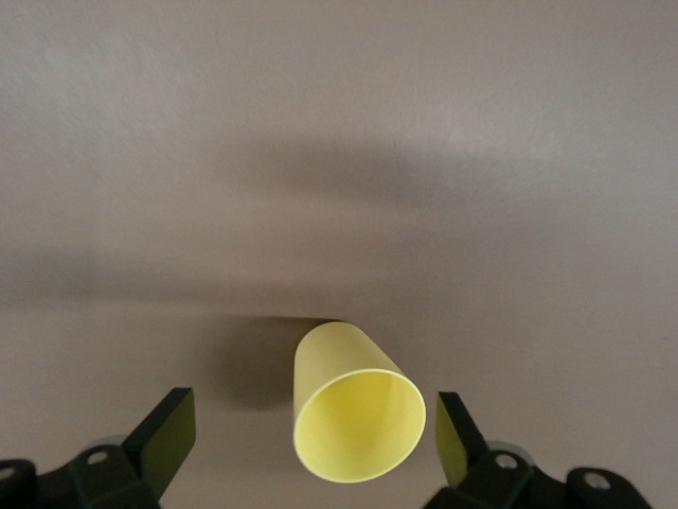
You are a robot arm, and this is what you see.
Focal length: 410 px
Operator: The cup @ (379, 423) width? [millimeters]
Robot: 75 millimeters
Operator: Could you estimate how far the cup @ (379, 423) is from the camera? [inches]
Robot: 10.7 inches
